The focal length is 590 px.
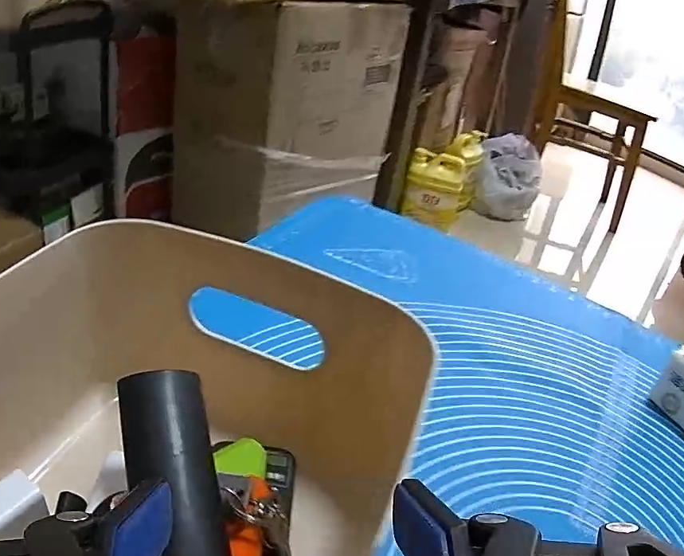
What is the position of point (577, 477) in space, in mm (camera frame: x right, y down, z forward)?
(164, 131, 368)

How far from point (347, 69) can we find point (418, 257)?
0.628 meters

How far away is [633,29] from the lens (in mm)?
2635

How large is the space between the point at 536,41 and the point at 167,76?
155.8 centimetres

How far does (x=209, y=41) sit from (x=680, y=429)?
3.050 ft

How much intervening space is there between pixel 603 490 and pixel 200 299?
0.336 m

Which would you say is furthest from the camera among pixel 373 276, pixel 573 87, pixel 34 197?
pixel 573 87

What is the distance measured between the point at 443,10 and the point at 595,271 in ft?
3.079

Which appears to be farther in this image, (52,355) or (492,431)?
(492,431)

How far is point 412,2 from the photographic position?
3.919 ft

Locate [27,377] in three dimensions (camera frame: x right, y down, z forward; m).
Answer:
(-0.172, 0.051, 0.290)

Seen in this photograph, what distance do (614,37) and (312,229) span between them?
9.344ft

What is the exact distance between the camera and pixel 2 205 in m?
1.020

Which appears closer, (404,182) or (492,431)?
(492,431)

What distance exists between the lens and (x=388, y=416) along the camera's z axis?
11.39 inches

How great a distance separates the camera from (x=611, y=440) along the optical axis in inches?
15.87

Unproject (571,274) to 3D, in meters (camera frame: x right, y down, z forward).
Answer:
(0.681, -0.024, 1.679)

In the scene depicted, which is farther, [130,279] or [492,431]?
[492,431]

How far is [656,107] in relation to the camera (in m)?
2.750

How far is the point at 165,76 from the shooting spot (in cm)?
108.9

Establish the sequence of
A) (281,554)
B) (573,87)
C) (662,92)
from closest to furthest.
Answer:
(281,554), (573,87), (662,92)

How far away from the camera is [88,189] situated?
110.5 centimetres

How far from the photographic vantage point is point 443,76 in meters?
1.455
